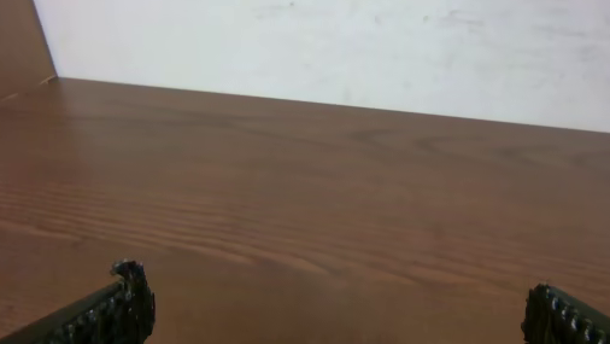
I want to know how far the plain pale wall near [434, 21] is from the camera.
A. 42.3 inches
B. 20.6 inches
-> B.
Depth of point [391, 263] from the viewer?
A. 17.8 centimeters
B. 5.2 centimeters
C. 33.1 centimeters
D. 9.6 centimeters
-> C.
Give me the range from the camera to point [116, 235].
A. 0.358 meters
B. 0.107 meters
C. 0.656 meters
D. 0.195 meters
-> A.
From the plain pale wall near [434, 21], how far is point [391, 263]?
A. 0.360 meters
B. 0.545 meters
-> A.
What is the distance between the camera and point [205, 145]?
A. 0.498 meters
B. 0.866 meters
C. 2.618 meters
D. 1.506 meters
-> A.
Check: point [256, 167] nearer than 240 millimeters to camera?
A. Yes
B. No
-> B.
